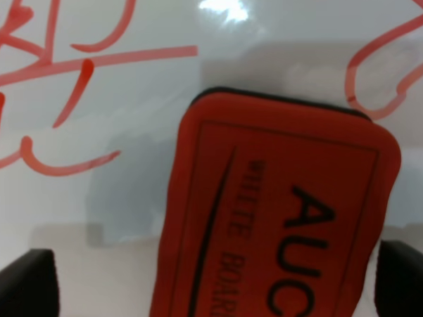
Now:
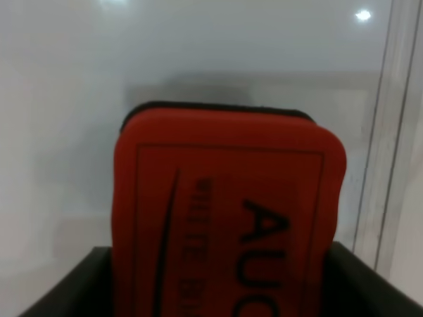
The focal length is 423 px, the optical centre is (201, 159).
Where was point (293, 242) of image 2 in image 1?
moved
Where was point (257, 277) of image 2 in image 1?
moved
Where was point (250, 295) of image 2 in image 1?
moved
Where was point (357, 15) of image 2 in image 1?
out of view
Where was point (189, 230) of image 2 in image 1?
moved
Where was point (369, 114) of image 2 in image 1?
out of view
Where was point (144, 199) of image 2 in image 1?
moved
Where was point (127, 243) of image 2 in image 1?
moved
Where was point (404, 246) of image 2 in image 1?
out of view
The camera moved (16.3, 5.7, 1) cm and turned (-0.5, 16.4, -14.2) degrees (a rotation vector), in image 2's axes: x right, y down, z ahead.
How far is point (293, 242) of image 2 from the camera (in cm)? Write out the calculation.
In image 1: it moved, so can't triangulate
Estimated depth ≈ 10.9 cm
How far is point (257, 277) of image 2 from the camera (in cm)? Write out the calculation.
In image 1: it moved, so can't triangulate
Estimated depth ≈ 11.0 cm
